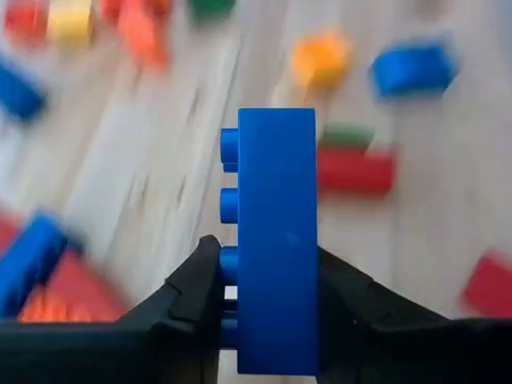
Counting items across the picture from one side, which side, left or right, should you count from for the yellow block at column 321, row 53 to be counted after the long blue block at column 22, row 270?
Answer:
left
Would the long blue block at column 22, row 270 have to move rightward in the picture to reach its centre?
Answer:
yes
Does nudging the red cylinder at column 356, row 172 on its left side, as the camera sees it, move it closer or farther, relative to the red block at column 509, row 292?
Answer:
closer
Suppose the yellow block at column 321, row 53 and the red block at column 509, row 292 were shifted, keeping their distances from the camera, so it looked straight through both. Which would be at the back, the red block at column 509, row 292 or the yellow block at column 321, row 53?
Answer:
the yellow block
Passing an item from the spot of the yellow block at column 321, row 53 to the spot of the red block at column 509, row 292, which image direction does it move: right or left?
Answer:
right
